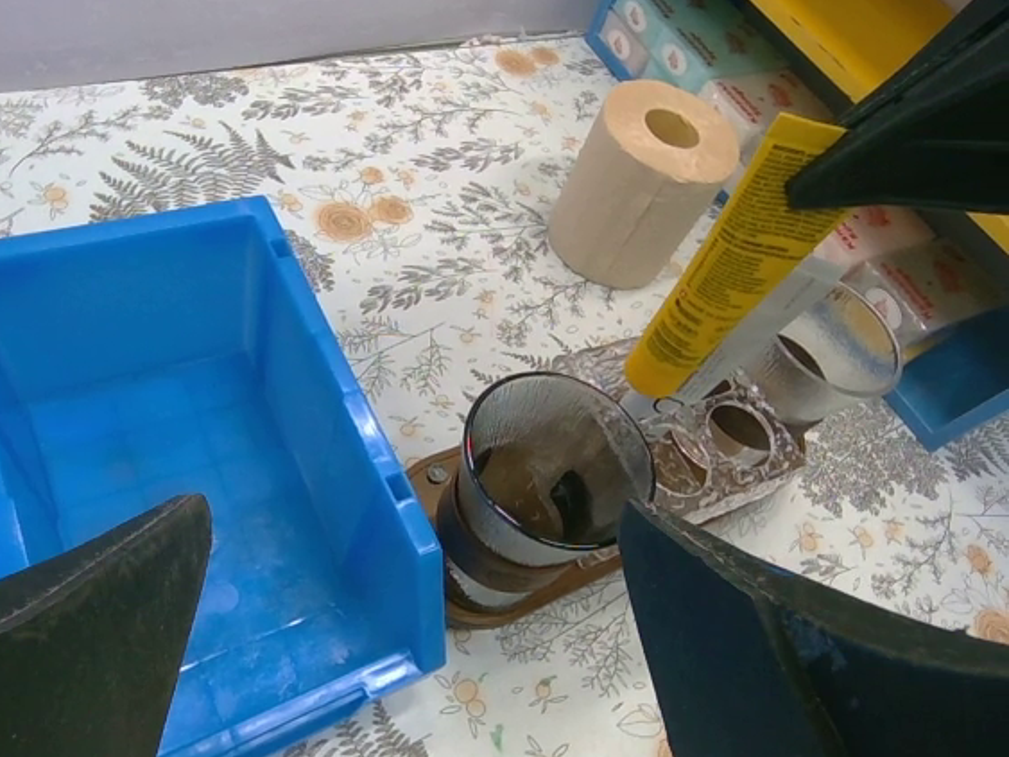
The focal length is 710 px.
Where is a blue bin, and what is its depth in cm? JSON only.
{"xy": [142, 361], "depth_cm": 39.7}
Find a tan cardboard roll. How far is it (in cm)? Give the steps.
Location: (656, 158)
Edge pixels: (597, 282), (690, 95)
Size in pixels = sqrt((690 - 597)^2 + (282 - 95)^2) = 209 px
Real size: about 14.4 cm
Distance from the camera = focal length * real size / size in pixels = 710 * 14.4 / 209 = 48.9 cm
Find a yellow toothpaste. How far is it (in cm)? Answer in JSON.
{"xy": [760, 239], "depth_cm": 24.9}
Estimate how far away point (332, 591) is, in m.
0.372
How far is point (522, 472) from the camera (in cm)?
34.5
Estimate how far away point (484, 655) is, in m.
0.376
